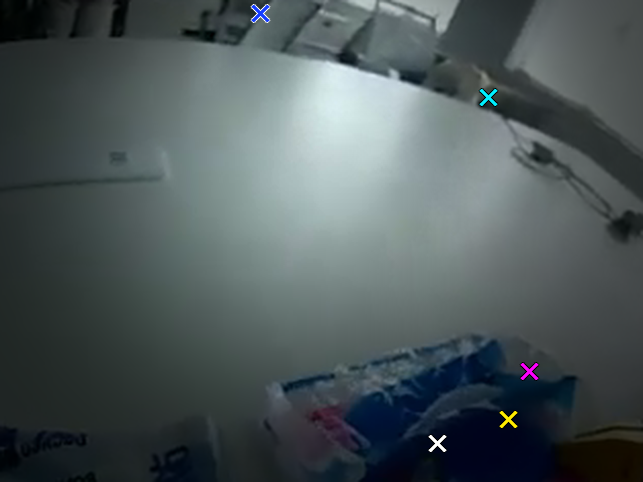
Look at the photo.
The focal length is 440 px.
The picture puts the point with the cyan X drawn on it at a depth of 75.6 inches.
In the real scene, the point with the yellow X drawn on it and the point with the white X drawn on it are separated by 1.7 inches, point to point.
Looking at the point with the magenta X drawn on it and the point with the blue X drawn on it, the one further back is the point with the blue X drawn on it.
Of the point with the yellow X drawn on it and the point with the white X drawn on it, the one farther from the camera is the point with the yellow X drawn on it.
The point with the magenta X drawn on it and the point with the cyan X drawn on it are 79.5 inches apart.
